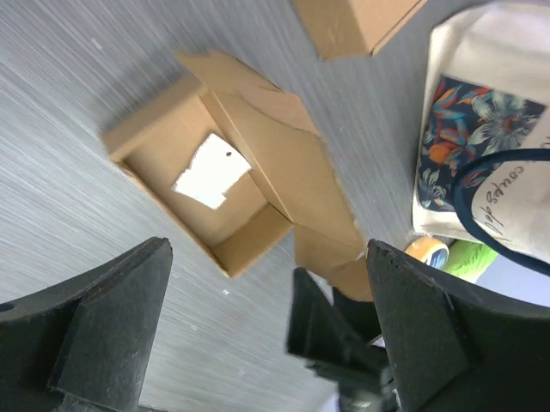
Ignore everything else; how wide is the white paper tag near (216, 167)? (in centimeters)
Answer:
6.5 centimeters
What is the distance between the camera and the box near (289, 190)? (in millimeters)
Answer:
310 millimeters
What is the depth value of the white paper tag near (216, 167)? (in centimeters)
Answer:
33.8 centimeters
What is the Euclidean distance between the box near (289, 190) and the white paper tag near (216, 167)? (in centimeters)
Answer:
8.0 centimeters
